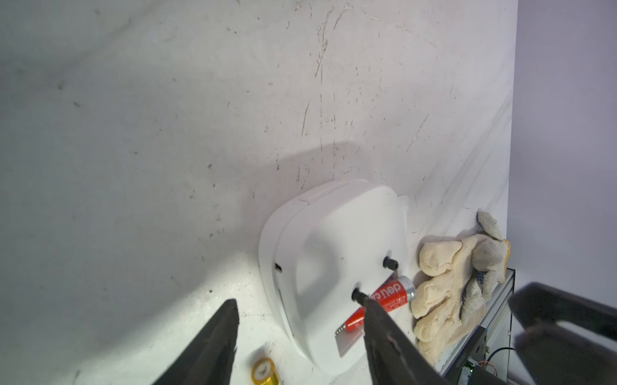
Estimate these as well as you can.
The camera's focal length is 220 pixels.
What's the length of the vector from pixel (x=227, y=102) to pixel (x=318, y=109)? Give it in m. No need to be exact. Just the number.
0.06
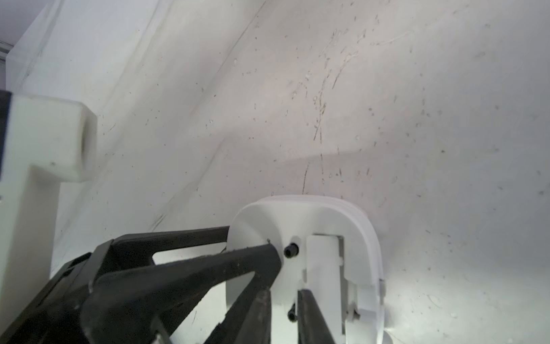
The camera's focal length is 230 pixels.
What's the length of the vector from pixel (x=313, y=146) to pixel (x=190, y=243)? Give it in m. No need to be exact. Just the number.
0.10
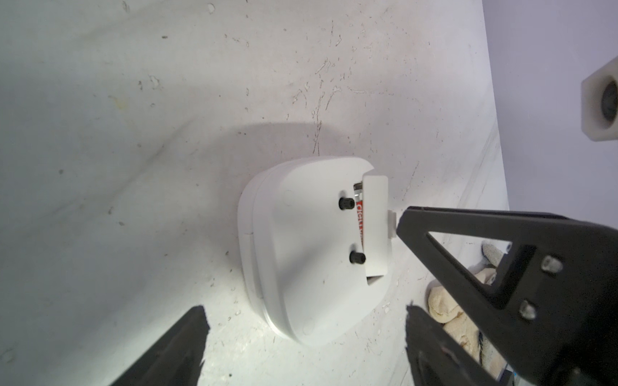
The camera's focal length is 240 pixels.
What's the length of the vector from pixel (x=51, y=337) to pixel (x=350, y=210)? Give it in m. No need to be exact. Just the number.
0.14
